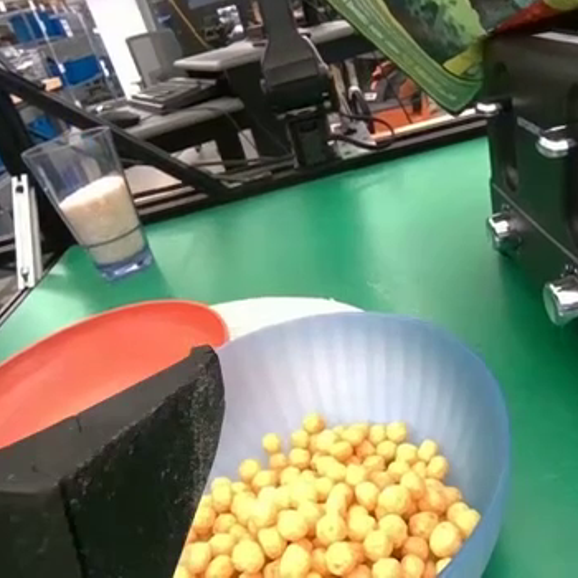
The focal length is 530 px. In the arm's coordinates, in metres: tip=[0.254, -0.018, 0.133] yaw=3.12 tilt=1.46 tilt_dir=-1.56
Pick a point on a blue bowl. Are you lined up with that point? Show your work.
Blue bowl: at (359, 365)
Spot straight below the gripper: below the image
Gap right in the image ≈ -0.029 m
Gap up in the image ≈ 0.139 m
Image right, in the arm's axes = (cos(yaw), sin(yaw)) = (cos(3.12), sin(3.12)) = (-1.000, 0.022)
Image up, in the arm's axes = (-sin(yaw), cos(yaw)) = (-0.022, -1.000)
Move = gap right × image right + gap up × image up = -0.029 × (-1.000, 0.022) + 0.139 × (-0.022, -1.000) = (0.026, -0.140) m
New position = tip + move = (0.254, -0.018) + (0.026, -0.140) = (0.280, -0.158) m
Distance to move = √(0.026² + (-0.140)²) = 0.142 m
Lined up (within 0.02 m)? 0.142 ≥ 0.02, so no
